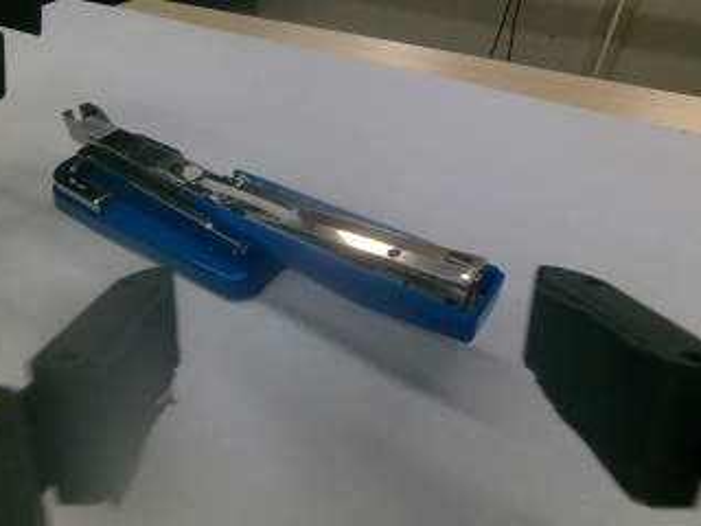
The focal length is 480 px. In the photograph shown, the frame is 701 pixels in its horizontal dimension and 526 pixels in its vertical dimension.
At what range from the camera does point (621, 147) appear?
0.265m

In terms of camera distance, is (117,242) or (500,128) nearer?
(117,242)

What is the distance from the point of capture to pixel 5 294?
0.185 metres

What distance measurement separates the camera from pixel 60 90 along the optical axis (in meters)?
0.328

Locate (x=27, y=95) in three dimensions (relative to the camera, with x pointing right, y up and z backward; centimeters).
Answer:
(-23.4, 12.2, -32.3)

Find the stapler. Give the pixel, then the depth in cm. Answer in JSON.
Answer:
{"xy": [272, 235], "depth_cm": 16.7}

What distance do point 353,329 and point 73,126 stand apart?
6.53 inches

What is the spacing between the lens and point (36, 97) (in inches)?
12.63

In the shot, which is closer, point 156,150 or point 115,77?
point 156,150

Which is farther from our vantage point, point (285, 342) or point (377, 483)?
point (285, 342)

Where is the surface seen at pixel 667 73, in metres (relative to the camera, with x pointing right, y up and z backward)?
(0.763, 0.460, -1.219)

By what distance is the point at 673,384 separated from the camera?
68 mm

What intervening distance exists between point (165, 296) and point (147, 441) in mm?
83

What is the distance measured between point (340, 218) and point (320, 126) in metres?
0.137

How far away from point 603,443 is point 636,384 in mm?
14

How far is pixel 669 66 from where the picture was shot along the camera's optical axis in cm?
121.0

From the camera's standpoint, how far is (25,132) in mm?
284

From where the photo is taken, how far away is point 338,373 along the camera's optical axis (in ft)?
0.530
